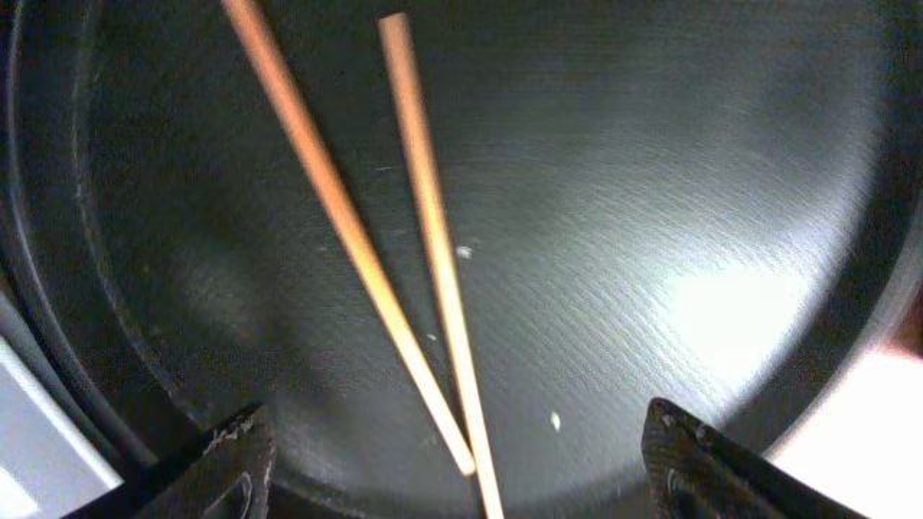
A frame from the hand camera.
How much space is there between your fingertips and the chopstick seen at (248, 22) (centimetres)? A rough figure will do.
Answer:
15 centimetres
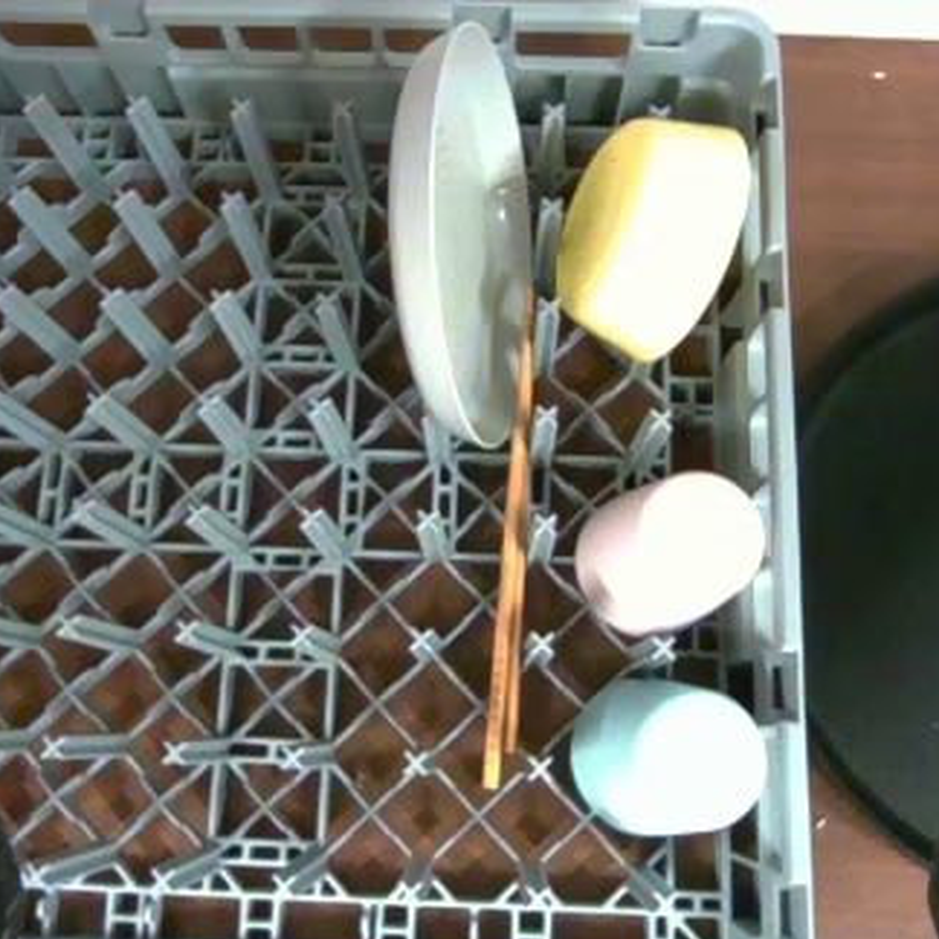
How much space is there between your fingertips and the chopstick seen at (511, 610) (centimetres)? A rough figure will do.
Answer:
38 centimetres
